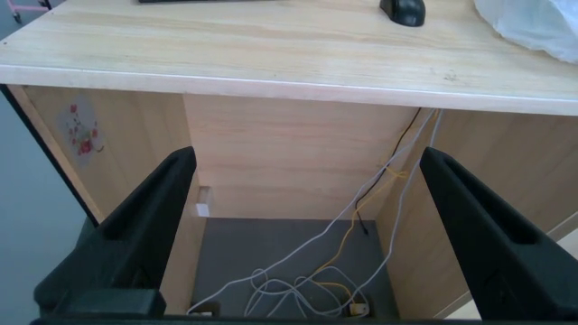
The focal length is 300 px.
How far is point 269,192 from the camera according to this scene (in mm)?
1168

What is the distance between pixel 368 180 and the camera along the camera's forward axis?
1.139 meters

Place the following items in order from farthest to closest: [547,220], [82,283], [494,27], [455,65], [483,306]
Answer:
[547,220]
[494,27]
[455,65]
[483,306]
[82,283]

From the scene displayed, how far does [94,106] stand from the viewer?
419 millimetres

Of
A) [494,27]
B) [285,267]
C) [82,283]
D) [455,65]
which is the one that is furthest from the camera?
[285,267]

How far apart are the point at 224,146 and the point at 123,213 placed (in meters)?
0.916

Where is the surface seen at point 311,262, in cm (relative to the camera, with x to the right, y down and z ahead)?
(9.4, 37.2, 118.3)

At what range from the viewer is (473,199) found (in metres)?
0.100

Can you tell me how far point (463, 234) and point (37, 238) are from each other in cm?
149.5

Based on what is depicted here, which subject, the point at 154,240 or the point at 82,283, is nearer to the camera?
the point at 82,283

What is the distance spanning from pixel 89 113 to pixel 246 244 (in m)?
0.894

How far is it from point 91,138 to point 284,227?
0.943 meters

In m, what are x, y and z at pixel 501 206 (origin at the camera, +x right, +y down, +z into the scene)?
(0.069, 0.012, 0.096)

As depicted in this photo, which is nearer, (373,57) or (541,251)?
(541,251)

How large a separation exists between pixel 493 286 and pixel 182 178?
4.34 inches

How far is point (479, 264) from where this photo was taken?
3.69 inches

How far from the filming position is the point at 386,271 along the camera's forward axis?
1.190 meters

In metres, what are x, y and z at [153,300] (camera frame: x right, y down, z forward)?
(-0.030, 0.030, 0.067)

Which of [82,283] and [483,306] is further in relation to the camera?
[483,306]

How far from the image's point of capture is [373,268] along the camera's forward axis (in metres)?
1.189

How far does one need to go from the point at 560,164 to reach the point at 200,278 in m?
1.075

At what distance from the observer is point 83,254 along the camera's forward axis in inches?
3.01

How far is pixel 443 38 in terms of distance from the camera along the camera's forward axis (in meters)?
0.407
